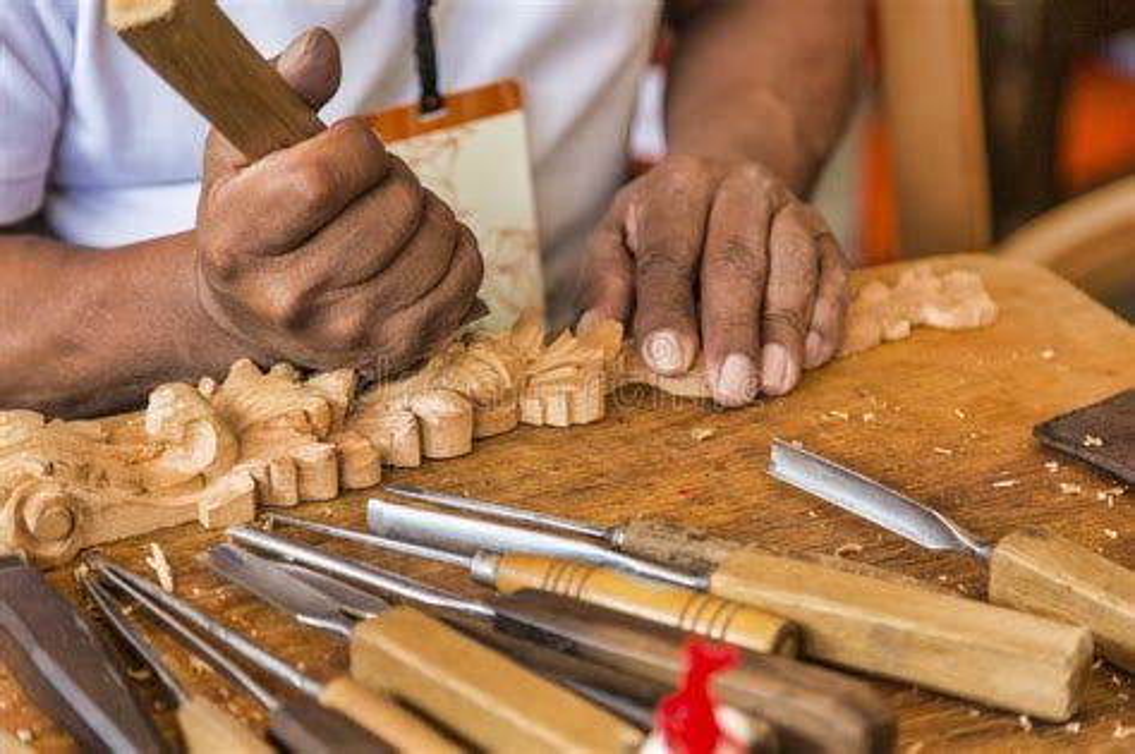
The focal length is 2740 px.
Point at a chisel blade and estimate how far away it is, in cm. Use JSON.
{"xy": [870, 501], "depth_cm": 94.2}
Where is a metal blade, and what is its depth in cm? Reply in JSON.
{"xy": [506, 539], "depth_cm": 91.0}
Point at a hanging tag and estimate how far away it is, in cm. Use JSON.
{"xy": [480, 183], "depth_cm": 117.8}
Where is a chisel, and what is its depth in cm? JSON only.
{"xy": [812, 602], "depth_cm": 83.5}
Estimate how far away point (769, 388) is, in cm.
104.6
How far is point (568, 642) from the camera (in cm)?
81.9
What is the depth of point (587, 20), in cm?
121.9
